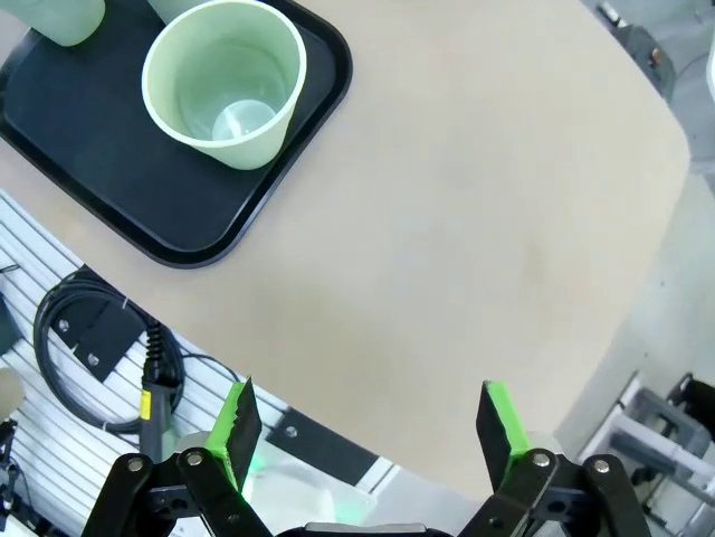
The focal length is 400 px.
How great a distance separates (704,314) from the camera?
166.5cm

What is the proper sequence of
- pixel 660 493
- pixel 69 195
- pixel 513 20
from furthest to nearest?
pixel 660 493 > pixel 513 20 > pixel 69 195

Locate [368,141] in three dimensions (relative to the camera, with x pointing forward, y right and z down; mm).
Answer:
(354, 10, -127)

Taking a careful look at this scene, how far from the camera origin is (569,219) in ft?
1.326

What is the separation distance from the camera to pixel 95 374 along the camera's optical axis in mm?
457

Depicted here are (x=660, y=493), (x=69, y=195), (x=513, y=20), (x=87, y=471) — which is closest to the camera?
(x=69, y=195)

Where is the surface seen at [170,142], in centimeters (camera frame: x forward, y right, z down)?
(32.1, -16.7, -12.3)

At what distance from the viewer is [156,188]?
32.4cm

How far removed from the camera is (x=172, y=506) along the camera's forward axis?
0.290 ft

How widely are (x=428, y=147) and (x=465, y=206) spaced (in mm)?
67

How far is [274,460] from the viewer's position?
1.694ft

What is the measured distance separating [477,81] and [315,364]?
1.062 feet

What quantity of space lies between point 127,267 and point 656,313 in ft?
6.777

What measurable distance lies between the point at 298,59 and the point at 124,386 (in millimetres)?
483

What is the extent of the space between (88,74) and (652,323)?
2144 millimetres

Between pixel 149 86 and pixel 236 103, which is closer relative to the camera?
pixel 149 86

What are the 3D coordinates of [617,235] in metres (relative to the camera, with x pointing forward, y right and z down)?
(0.422, 0.317, -0.055)

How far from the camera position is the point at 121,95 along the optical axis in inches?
11.99

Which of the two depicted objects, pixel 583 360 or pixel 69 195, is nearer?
pixel 69 195

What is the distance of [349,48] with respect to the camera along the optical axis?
326 millimetres

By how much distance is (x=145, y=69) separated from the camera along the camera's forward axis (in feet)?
0.553

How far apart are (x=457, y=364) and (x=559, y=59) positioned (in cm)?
36.5

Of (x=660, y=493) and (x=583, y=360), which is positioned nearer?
(x=583, y=360)
